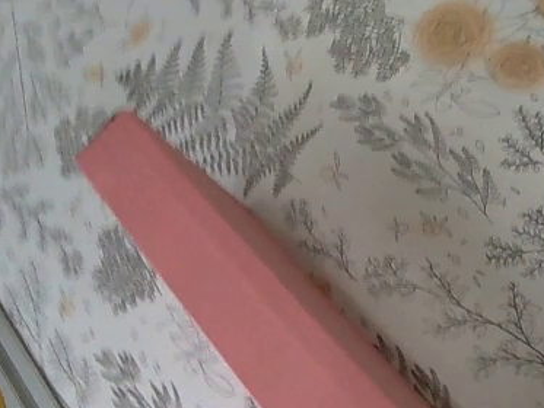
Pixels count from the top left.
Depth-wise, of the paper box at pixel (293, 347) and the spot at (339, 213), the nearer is the paper box at pixel (293, 347).
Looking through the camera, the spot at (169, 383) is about 32 cm away.
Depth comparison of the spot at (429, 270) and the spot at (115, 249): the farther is the spot at (115, 249).
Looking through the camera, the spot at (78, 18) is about 43 cm away.
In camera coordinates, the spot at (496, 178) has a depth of 28 cm.
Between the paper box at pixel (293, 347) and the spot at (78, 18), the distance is 35 cm.
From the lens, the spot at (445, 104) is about 30 cm away.
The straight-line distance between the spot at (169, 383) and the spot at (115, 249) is 9 cm.
